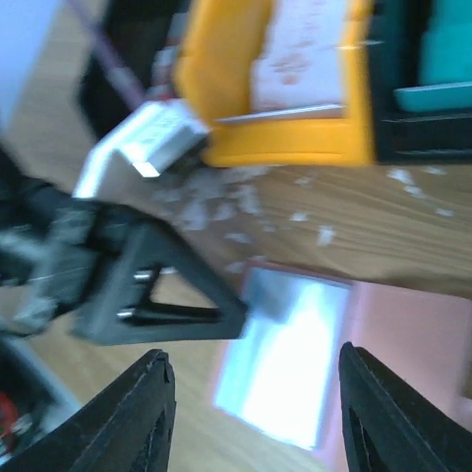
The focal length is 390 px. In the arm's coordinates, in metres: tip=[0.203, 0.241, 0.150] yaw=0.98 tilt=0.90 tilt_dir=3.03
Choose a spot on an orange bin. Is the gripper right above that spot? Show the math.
Orange bin: at (224, 38)
Where the gripper would land: (387, 364)
Gap right in the image ≈ -0.075 m
Gap up in the image ≈ 0.217 m
Image right, in the arm's axes = (cos(yaw), sin(yaw)) = (cos(0.98), sin(0.98)) = (0.557, 0.830)
Image up, in the arm's axes = (-sin(yaw), cos(yaw)) = (-0.830, 0.557)
Move = gap right × image right + gap up × image up = -0.075 × (0.557, 0.830) + 0.217 × (-0.830, 0.557) = (-0.222, 0.059) m
Target = tip + move = (0.203, 0.241) + (-0.222, 0.059) = (-0.019, 0.300) m
Distance to move = √((-0.222)² + 0.059²) = 0.230 m
Lined up (within 0.02 m)? 0.230 ≥ 0.02, so no
